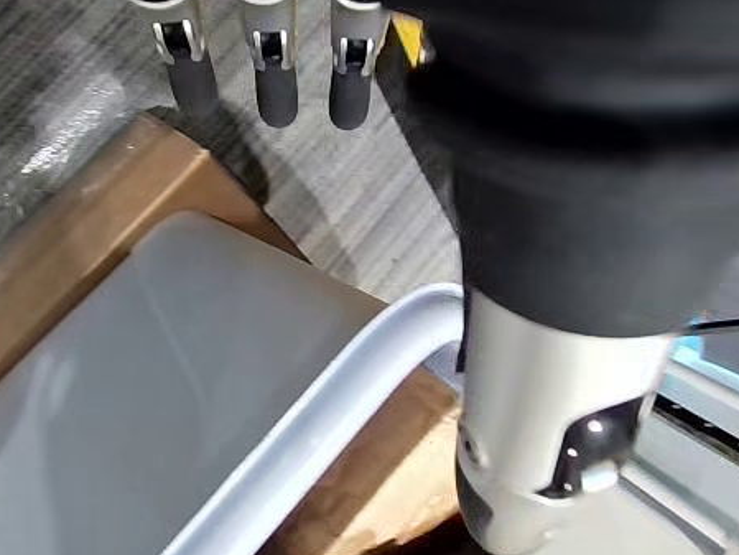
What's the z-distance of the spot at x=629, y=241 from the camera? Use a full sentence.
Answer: The depth of the spot at x=629, y=241 is 7.1 cm.
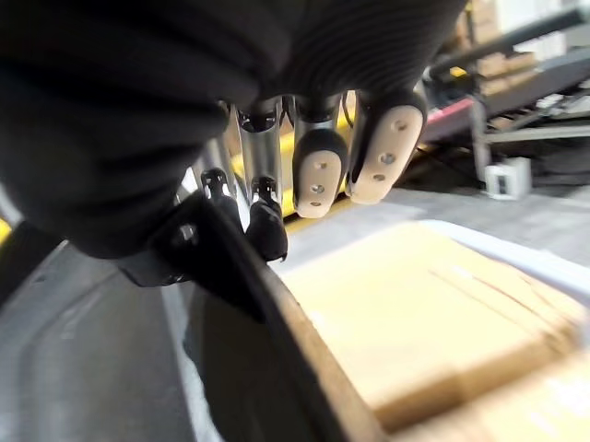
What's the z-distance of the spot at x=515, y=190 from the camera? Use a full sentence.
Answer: The depth of the spot at x=515, y=190 is 121.8 cm.
